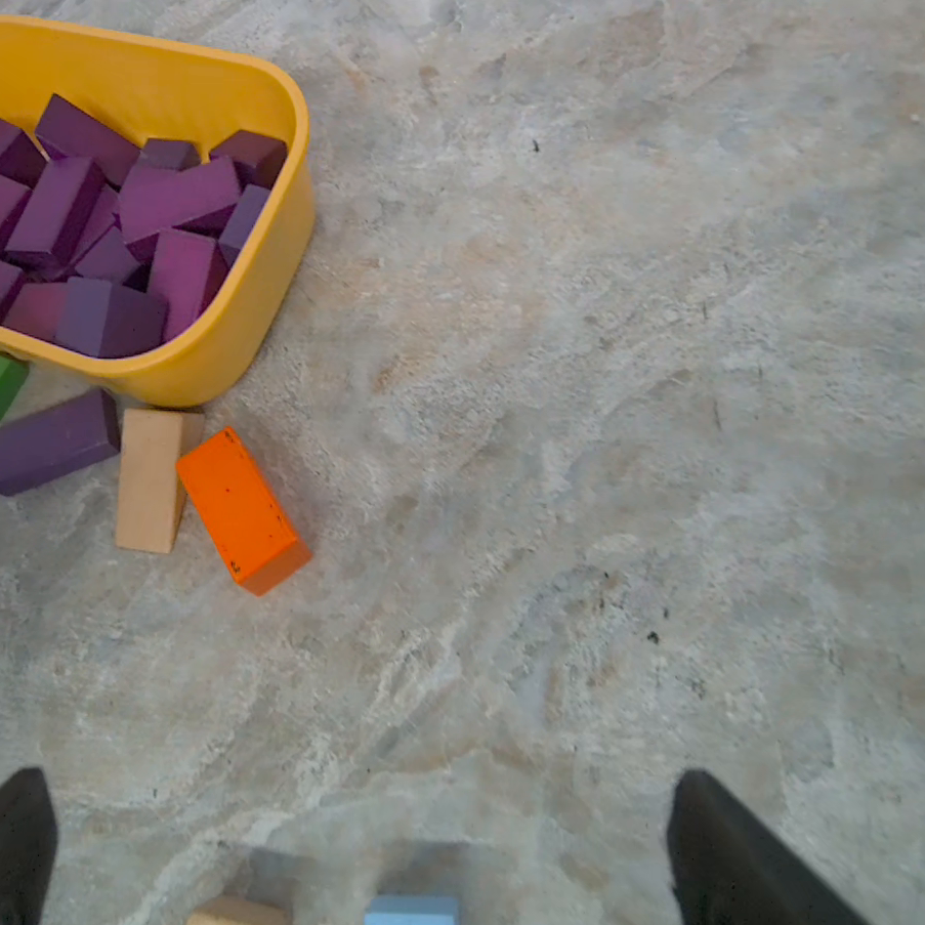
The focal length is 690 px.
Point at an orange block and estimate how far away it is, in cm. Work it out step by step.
Position in the image: (259, 544)
Edges: (198, 447), (282, 581)
Apparent size = √((282 − 198)² + (581 − 447)²) = 158 px
Actual size ≈ 6.7 cm
Depth = focal length × actual size / apparent size = 690 × 6.7 / 158 = 29.3 cm
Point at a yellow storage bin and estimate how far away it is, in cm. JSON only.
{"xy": [157, 87], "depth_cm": 37.5}
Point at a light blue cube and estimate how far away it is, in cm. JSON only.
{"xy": [410, 923], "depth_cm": 23.7}
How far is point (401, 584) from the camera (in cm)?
30.9
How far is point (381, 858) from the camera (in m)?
0.27
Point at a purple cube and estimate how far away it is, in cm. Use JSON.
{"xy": [54, 442], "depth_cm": 34.5}
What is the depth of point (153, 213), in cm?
34.6
